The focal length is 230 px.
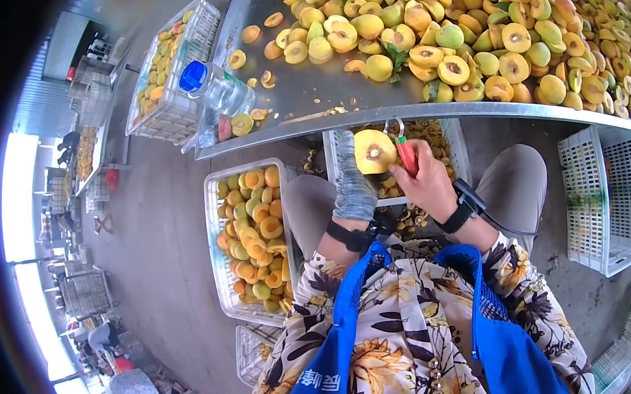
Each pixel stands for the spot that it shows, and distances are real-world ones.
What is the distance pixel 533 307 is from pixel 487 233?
0.428ft

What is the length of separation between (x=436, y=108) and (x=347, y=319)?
13.98 inches

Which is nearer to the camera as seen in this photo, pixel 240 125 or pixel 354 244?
pixel 354 244

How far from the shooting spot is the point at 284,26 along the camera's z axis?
21.47 inches

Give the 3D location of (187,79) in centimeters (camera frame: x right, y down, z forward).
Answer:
(-25.3, -21.8, 34.9)

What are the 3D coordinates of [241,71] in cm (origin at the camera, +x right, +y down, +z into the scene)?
(-23.4, -37.1, 59.3)

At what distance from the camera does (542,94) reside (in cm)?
26.0

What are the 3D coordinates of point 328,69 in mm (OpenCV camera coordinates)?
(20, -298, 481)

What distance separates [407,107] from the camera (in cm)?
35.8

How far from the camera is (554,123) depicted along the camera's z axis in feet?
1.704

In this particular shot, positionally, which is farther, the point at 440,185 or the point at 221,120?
the point at 221,120

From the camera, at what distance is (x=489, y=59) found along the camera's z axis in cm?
28.6

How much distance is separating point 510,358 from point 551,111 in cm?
45.0

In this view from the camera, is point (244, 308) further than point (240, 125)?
Yes

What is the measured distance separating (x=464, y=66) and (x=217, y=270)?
932 mm

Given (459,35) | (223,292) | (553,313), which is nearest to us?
(553,313)

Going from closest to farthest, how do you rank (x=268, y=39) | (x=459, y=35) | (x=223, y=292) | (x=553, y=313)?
(x=553, y=313), (x=459, y=35), (x=268, y=39), (x=223, y=292)

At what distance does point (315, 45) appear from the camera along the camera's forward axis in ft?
1.435

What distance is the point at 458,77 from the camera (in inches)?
12.68

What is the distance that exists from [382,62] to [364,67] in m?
0.041

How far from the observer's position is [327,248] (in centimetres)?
34.2

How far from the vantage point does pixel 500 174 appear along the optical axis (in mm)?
346

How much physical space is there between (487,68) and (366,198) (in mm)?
350
